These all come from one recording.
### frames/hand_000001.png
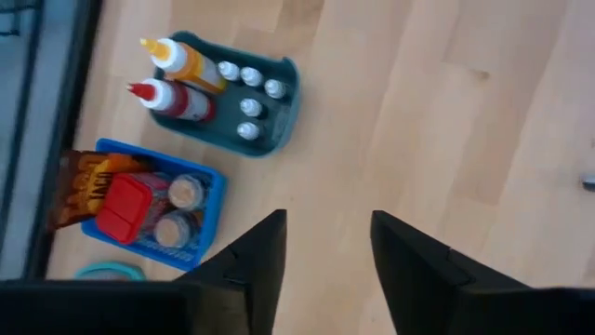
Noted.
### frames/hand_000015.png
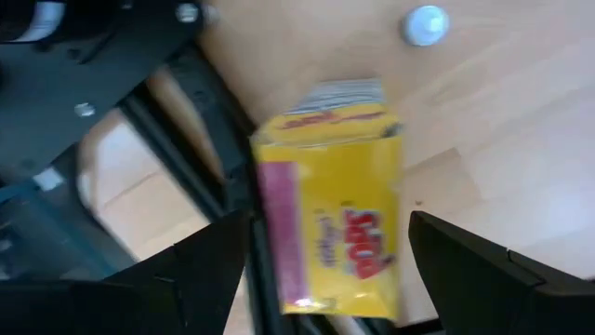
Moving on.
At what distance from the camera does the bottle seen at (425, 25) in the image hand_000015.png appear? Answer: roughly 14.0 cm
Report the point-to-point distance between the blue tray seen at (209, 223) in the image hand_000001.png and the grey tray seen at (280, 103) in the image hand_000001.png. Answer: roughly 15.5 cm
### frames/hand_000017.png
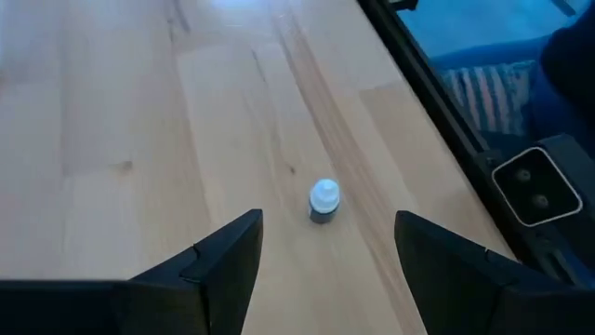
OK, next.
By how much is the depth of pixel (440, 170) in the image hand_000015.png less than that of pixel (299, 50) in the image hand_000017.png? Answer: 7.3 cm
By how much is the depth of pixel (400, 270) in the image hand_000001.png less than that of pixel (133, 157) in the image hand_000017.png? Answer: 14.3 cm
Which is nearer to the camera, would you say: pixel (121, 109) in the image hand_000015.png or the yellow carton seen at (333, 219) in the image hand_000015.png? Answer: the yellow carton seen at (333, 219) in the image hand_000015.png
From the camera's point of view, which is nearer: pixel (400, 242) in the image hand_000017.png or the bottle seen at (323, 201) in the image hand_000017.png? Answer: pixel (400, 242) in the image hand_000017.png
